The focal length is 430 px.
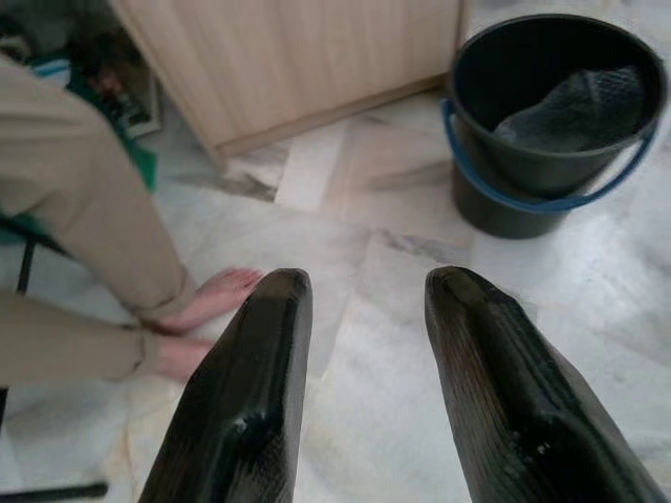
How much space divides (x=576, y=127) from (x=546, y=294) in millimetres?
292

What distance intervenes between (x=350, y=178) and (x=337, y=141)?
0.108m

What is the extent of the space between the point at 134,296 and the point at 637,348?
789 mm

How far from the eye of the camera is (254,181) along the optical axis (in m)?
0.945

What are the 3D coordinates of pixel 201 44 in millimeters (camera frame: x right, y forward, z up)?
(-231, 702, 354)

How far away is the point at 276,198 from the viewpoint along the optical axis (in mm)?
917

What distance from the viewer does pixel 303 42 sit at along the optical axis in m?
0.752

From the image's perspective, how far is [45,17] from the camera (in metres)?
0.970

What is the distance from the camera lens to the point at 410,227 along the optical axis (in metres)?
0.848

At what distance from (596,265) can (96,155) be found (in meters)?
0.787

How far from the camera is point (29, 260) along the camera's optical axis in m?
0.730

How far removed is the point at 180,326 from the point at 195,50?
18.62 inches

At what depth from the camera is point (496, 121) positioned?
0.818 metres

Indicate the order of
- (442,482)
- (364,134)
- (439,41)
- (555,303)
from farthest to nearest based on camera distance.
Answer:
(364,134), (439,41), (555,303), (442,482)

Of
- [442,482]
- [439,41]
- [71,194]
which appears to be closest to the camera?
[71,194]

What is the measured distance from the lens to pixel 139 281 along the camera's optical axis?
24.01 inches

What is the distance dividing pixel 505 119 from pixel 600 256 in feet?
0.995

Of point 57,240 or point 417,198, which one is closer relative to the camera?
point 57,240

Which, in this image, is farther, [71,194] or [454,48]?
[454,48]

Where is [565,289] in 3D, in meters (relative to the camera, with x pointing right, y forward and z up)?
(0.392, 0.745, -0.057)

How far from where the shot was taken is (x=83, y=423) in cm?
77.2

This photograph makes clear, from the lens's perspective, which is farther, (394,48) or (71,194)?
(394,48)

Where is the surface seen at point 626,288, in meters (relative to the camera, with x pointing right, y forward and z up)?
(0.489, 0.732, -0.054)
